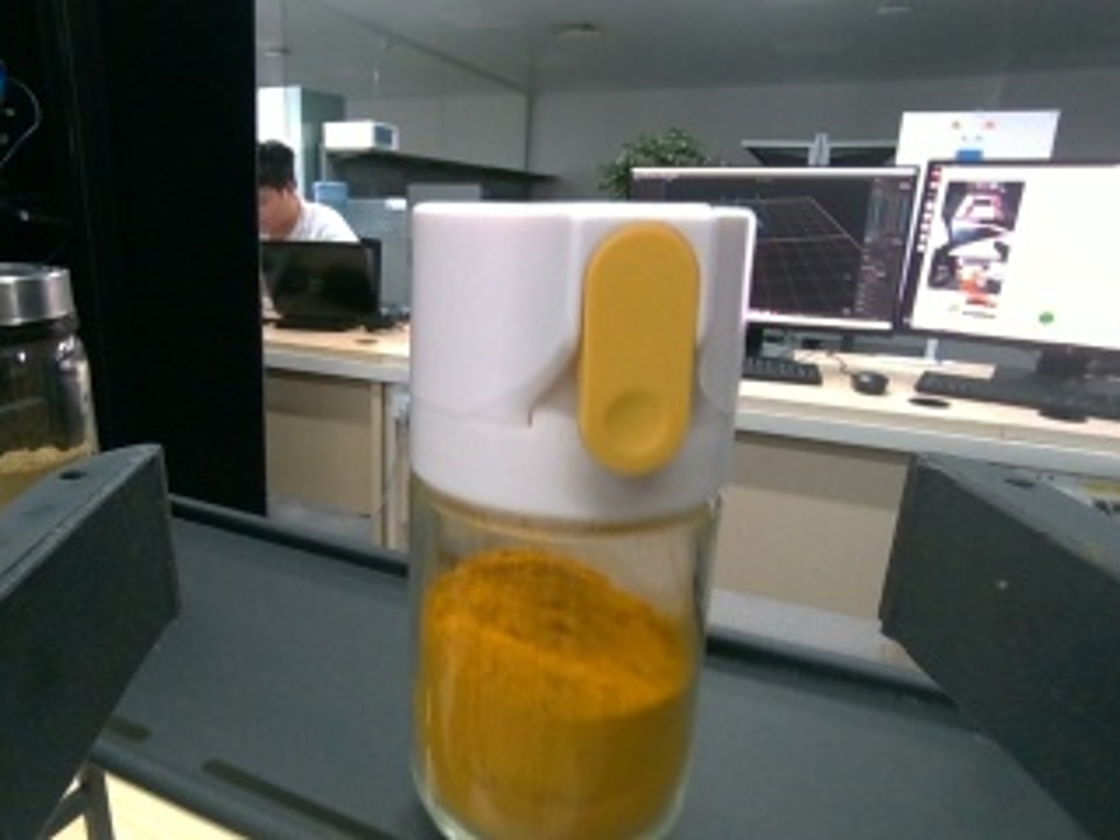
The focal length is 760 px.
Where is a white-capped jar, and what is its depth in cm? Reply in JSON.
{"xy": [568, 526], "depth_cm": 12.5}
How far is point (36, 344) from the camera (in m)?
0.24
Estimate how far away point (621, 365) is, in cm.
10.7
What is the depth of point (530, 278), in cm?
11.2
